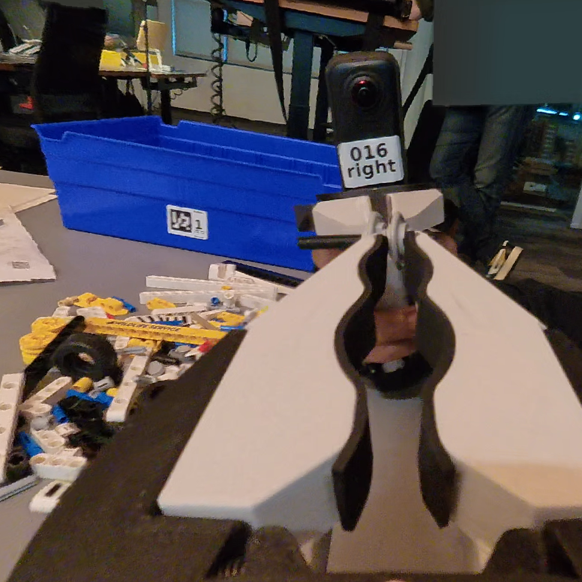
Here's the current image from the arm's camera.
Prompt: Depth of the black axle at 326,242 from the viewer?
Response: Approximately 207 mm.

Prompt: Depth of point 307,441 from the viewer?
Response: Approximately 74 mm.

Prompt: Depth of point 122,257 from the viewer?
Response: Approximately 507 mm.

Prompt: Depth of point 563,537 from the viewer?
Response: Approximately 55 mm.

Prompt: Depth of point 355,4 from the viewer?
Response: Approximately 1541 mm.

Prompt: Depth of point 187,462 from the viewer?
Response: Approximately 75 mm.

